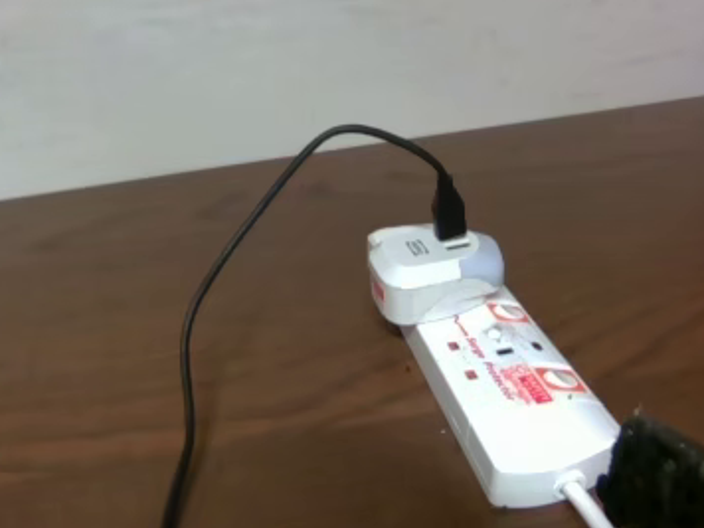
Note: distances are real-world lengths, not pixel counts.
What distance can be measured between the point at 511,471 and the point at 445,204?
0.472 ft

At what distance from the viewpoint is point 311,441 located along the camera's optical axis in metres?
0.319

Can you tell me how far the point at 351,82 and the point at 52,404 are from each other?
39.5 centimetres

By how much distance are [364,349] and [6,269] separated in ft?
0.956

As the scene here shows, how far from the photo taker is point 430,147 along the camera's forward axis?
24.63 inches

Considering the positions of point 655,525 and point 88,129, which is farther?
point 88,129

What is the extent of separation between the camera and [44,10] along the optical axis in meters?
0.503

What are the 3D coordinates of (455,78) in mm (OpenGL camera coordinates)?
(96, 177, -625)

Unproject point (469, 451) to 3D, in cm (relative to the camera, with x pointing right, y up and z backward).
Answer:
(5.2, -8.6, -30.3)

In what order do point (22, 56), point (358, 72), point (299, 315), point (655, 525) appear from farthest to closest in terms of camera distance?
point (358, 72) → point (22, 56) → point (299, 315) → point (655, 525)

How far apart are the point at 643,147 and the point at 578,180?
0.094 m

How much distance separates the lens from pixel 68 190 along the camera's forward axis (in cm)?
58.5

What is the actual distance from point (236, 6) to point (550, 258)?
0.331m

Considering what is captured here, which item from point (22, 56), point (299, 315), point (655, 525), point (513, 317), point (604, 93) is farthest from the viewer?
point (604, 93)

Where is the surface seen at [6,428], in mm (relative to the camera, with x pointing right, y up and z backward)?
(-188, -90, -330)

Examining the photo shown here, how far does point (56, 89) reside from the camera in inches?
21.12

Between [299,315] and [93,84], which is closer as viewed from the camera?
[299,315]

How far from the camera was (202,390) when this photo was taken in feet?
1.158

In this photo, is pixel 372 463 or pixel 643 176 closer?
pixel 372 463

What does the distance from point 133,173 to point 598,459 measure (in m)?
0.472

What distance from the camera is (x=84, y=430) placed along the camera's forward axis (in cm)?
32.8

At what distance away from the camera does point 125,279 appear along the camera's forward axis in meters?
0.451

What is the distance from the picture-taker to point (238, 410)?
33.9 cm
